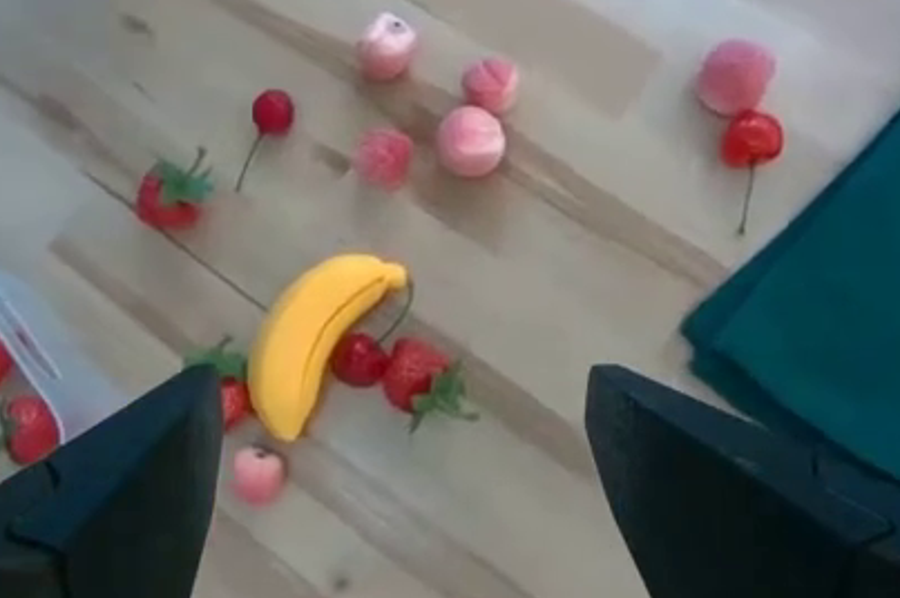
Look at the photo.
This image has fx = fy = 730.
sideways offset of the banana at [313, 335] from fingertips = Left by 31 mm
